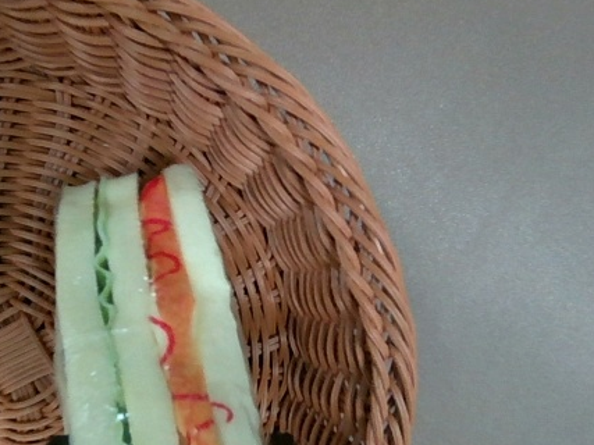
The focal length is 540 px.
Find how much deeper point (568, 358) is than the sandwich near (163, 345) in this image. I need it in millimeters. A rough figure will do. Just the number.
98
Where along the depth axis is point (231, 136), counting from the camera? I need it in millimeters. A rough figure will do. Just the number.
175
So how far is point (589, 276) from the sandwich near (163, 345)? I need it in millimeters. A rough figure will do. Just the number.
184
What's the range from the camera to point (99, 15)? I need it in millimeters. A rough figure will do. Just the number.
159
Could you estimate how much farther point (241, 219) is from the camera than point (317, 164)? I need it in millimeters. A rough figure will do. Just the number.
38
